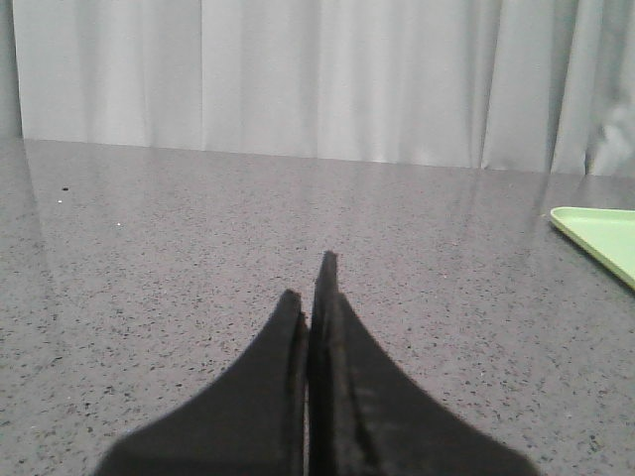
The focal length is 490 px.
Question: Let me know the depth of pixel [320, 49]. Use m.
Answer: 0.717 m

Question: What's the camera's distance to pixel [474, 354] in m?
Answer: 0.289 m

Question: Distance of pixel [105, 115] from camera < 1 m? Answer yes or no.
Answer: yes

Question: the camera and pixel [386, 376] more than 0.1 m apart? Answer yes or no.
Answer: no

Question: Compute the depth of pixel [136, 58] in camera coordinates. Use m.
Answer: 0.729 m

Question: Order pixel [362, 297] and pixel [305, 133] by distance to the camera: which is closest?
Answer: pixel [362, 297]

